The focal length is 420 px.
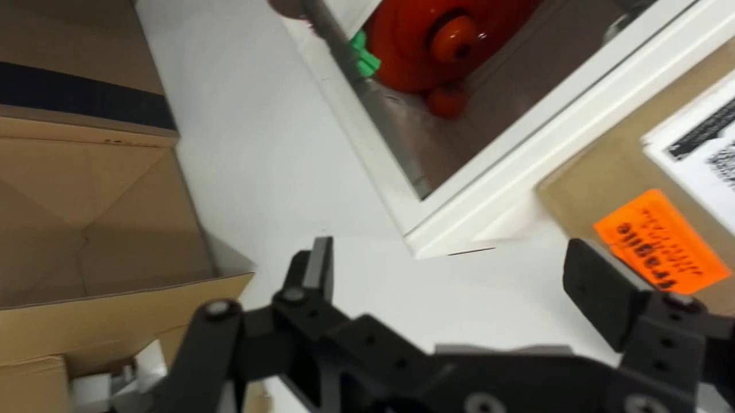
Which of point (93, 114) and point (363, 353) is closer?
point (363, 353)

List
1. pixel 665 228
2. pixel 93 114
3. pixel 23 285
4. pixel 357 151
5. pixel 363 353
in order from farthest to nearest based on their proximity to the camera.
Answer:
1. pixel 93 114
2. pixel 23 285
3. pixel 357 151
4. pixel 665 228
5. pixel 363 353

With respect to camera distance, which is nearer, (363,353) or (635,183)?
(363,353)

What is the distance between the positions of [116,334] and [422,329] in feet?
2.12

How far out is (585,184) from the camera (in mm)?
348

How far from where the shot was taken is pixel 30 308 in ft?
2.19

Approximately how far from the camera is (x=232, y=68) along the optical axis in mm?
1094

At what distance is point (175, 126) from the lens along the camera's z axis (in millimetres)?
1291

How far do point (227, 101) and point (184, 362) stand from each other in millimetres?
1110

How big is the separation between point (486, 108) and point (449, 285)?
11.38 inches

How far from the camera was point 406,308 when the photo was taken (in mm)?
726

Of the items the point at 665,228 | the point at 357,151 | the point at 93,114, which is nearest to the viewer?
the point at 665,228

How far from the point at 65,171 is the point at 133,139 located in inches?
8.12

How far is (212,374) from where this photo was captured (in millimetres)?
86

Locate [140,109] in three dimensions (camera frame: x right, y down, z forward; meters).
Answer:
(-0.678, -0.292, 1.256)

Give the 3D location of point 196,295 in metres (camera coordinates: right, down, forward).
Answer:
(-0.372, 0.192, 0.915)

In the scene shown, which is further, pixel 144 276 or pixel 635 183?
pixel 144 276

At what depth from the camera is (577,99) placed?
0.29m

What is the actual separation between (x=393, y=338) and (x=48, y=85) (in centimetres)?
135.3

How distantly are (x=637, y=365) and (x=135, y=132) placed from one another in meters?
1.34

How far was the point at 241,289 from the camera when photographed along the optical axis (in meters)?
1.02

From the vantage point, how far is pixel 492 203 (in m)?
0.35

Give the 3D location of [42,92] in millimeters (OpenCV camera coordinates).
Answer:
(-829, -294, 1075)
